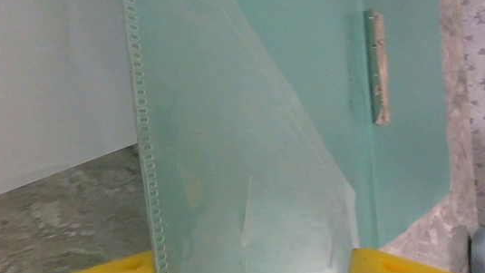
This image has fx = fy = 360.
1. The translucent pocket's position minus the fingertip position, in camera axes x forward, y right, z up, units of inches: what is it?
[3.2, -0.5, 0.3]
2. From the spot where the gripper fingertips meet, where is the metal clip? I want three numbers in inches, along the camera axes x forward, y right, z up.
[8.3, 4.0, 3.7]
